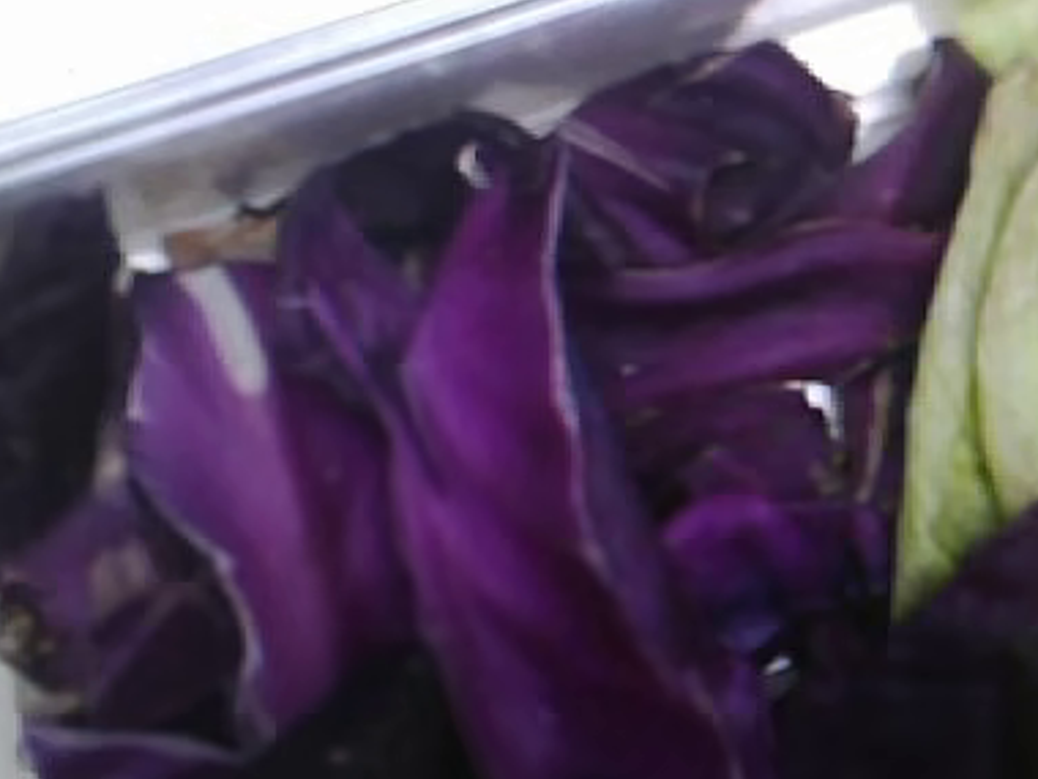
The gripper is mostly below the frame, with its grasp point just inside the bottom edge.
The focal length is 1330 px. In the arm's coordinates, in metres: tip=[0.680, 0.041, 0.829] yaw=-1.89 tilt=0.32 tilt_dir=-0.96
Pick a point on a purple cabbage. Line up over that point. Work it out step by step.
Purple cabbage: pixel (580, 578)
Going straight down, the gripper lands at: (726, 740)
Gap right in the picture ~ -0.014 m
Gap up in the picture ~ 0.017 m
Picture right, in the arm's axes = (cos(yaw), sin(yaw)) = (cos(-1.89), sin(-1.89)) = (-0.314, -0.949)
Picture up, in the arm's axes = (-sin(yaw), cos(yaw)) = (0.949, -0.314)
Move = gap right * picture right + gap up * picture up = -0.014 * (-0.314, -0.949) + 0.017 * (0.949, -0.314) = (0.021, 0.008) m
New position = tip + move = (0.680, 0.041) + (0.021, 0.008) = (0.701, 0.049) m
Distance to move = sqrt(0.021**2 + 0.008**2) = 0.022 m
Lined up before moving (within 0.02 m)? 0.022 >= 0.02, so no
